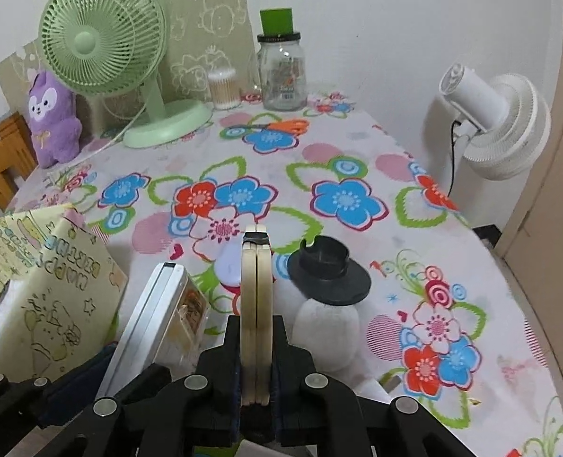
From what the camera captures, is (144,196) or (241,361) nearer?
(241,361)

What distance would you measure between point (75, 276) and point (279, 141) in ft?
1.038

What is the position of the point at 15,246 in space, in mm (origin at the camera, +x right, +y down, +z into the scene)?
(-257, 12, 195)

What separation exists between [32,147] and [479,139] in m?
1.053

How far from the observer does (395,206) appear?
29.0 cm

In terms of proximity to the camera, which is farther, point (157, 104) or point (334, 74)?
point (334, 74)

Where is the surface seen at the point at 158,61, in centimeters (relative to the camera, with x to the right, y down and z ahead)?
(-16.6, -24.1, 33.7)

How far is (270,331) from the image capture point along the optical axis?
8.5 cm

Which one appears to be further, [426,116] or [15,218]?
[426,116]

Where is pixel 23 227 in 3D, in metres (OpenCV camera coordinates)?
(-0.225, -0.006, 0.182)

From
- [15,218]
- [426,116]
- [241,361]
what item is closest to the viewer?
[241,361]

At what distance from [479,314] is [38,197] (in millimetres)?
638

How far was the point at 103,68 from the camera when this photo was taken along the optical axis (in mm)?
304

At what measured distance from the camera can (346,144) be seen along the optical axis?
38.8cm

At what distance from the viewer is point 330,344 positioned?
0.173m

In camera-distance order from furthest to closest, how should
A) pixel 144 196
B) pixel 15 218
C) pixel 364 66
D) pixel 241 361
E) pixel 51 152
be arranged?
pixel 364 66, pixel 51 152, pixel 144 196, pixel 15 218, pixel 241 361

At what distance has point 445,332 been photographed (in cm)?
18.6

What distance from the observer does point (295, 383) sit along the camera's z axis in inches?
3.03

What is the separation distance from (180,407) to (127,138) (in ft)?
1.679

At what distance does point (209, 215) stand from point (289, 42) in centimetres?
32.0

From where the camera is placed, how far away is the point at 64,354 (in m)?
0.143

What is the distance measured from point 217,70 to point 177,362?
1.700 feet

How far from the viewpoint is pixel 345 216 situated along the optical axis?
0.928 feet
